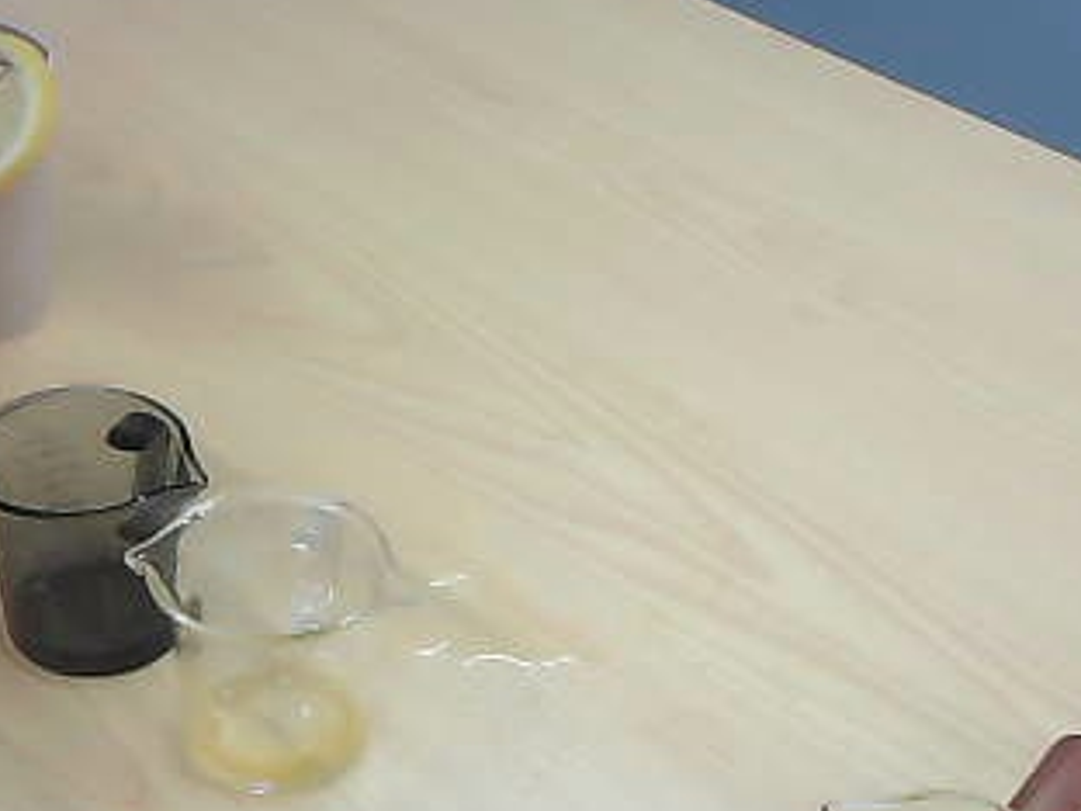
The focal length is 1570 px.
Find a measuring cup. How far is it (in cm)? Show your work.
Pixel: (74, 473)
Opposite edges: (53, 390), (142, 663)
Apparent size = √((142 − 53)² + (663 − 390)²) = 287 px
Physical size ≈ 8.2 cm
Distance from the camera = focal length × physical size / apparent size = 1570 × 8.2 / 287 = 44.9 cm
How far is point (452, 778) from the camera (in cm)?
43.3
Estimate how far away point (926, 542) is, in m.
0.538
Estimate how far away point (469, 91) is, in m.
0.760
